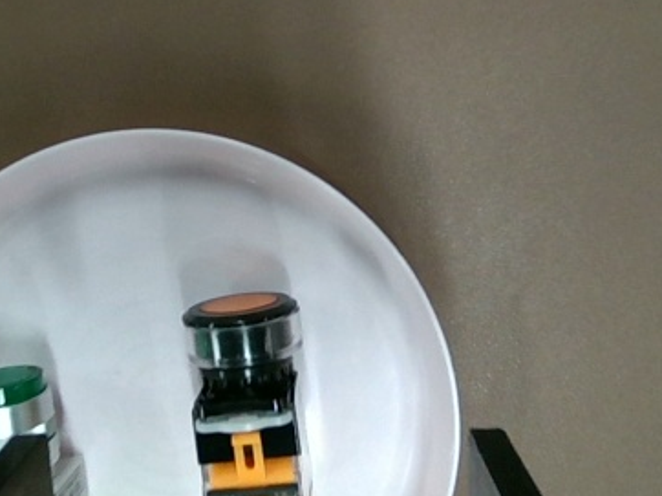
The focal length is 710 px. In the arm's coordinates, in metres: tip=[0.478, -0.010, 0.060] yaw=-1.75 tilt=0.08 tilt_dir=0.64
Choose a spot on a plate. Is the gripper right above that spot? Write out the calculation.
Plate: at (156, 165)
Spot straight below the gripper: (273, 389)
Offset right in the picture ≈ -0.039 m
Offset up in the picture ≈ 0.062 m
Picture right, in the arm's axes = (cos(yaw), sin(yaw)) = (cos(-1.75), sin(-1.75)) = (-0.178, -0.984)
Picture up, in the arm's axes = (-sin(yaw), cos(yaw)) = (0.984, -0.178)
Move = offset right × picture right + offset up × picture up = -0.039 × (-0.178, -0.984) + 0.062 × (0.984, -0.178) = (0.068, 0.027) m
Goal = tip + move = (0.478, -0.010) + (0.068, 0.027) = (0.546, 0.017) m
Distance to move = √(0.068² + 0.027²) = 0.073 m
Lined up (within 0.02 m)? 0.073 ≥ 0.02, so no
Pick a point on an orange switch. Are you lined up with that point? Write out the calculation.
Orange switch: at (249, 418)
Spot straight below the gripper: (273, 389)
Offset right in the picture ≈ -0.007 m
Offset up in the picture ≈ -0.007 m
Picture right, in the arm's axes = (cos(yaw), sin(yaw)) = (cos(-1.75), sin(-1.75)) = (-0.178, -0.984)
Picture up, in the arm's axes = (-sin(yaw), cos(yaw)) = (0.984, -0.178)
Move = offset right × picture right + offset up × picture up = -0.007 × (-0.178, -0.984) + (-0.007) × (0.984, -0.178) = (-0.006, 0.008) m
Goal = tip + move = (0.478, -0.010) + (-0.006, 0.008) = (0.472, -0.002) m
Distance to move = √((-0.006)² + 0.008²) = 0.010 m
Lined up (within 0.02 m)? 0.010 < 0.02, so yes
